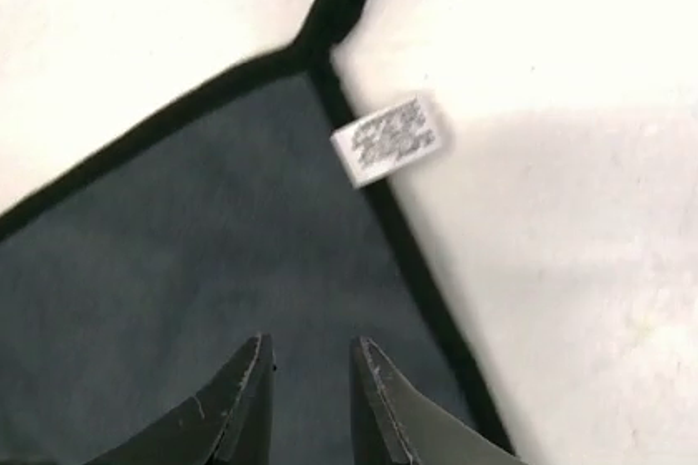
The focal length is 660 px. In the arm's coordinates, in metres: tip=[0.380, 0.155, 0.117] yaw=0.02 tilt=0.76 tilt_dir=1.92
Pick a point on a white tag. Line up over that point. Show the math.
White tag: at (396, 137)
Where the gripper would land: (393, 276)
Error right in the picture ≈ 0.000 m
Error up in the picture ≈ 0.052 m
Picture right, in the arm's axes = (cos(yaw), sin(yaw)) = (cos(0.02), sin(0.02)) = (1.000, 0.020)
Picture up, in the arm's axes = (-sin(yaw), cos(yaw)) = (-0.020, 1.000)
Move = error right × picture right + error up × picture up = 0.000 × (1.000, 0.020) + 0.052 × (-0.020, 1.000) = (-0.001, 0.052) m
New position = tip + move = (0.380, 0.155) + (-0.001, 0.052) = (0.379, 0.207) m
Length of the move = √((-0.001)² + 0.052²) = 0.052 m
Lined up already (within 0.02 m)? 0.052 ≥ 0.02, so no
